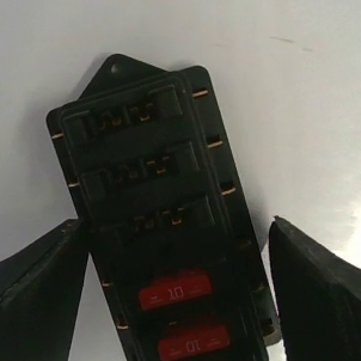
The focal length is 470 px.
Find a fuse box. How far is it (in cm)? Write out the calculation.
Location: (160, 240)
Edges: (90, 251), (245, 204)
Size in the image = √((245 − 90)² + (251 − 204)²) = 162 px
Real size ≈ 4.9 cm
Depth = focal length × real size ÷ size in the image = 470 × 4.9 ÷ 162 = 14.2 cm
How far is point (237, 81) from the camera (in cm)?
14.9
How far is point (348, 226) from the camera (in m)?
0.156
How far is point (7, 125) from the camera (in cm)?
15.1
